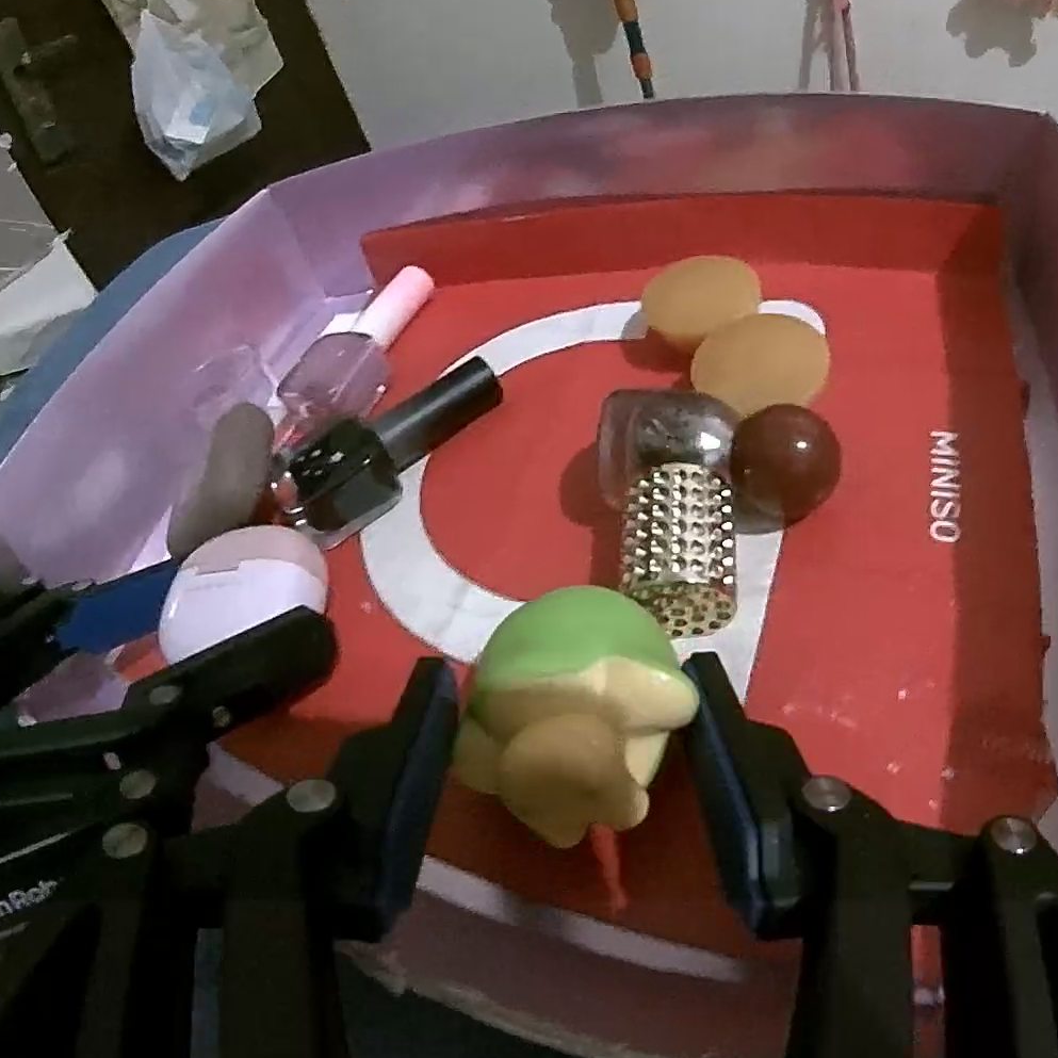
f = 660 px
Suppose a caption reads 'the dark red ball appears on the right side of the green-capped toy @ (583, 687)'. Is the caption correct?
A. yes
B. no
A. yes

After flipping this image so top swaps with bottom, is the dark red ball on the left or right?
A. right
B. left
A. right

